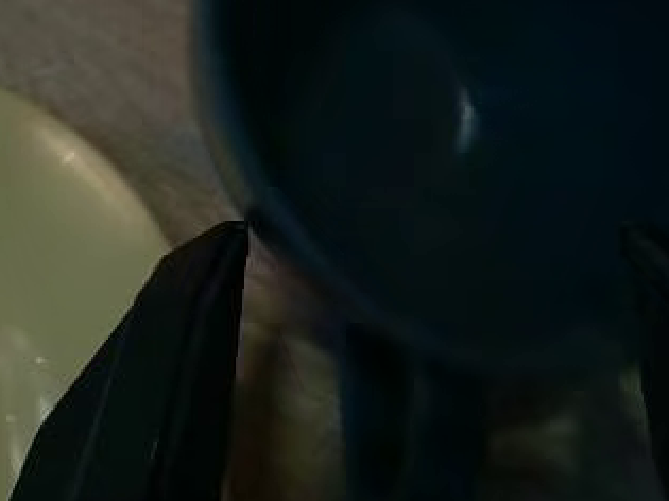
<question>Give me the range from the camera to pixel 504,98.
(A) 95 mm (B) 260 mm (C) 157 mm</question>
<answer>(C) 157 mm</answer>
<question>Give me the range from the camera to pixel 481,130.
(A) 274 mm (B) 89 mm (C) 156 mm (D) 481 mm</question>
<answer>(C) 156 mm</answer>
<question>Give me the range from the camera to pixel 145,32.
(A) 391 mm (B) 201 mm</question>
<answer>(B) 201 mm</answer>
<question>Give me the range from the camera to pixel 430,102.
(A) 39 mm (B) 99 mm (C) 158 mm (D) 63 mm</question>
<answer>(C) 158 mm</answer>
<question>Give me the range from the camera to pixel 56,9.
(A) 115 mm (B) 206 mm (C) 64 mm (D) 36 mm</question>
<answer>(B) 206 mm</answer>
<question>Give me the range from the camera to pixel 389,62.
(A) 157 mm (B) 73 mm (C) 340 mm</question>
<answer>(A) 157 mm</answer>
